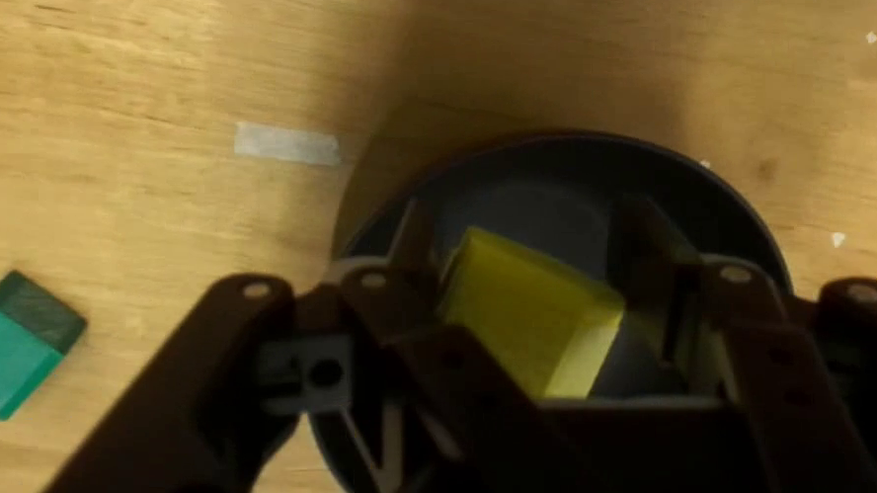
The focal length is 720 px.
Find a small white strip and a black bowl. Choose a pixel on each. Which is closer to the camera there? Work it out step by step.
Small white strip: pixel (288, 145), depth: about 28.8 cm
Black bowl: pixel (698, 193), depth: about 24.4 cm
Depths: 24.4 < 28.8
Answer: black bowl
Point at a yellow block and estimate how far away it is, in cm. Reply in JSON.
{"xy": [531, 316], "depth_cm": 15.3}
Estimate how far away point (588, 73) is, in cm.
28.7
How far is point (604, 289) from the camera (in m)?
0.158
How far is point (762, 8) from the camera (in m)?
0.283
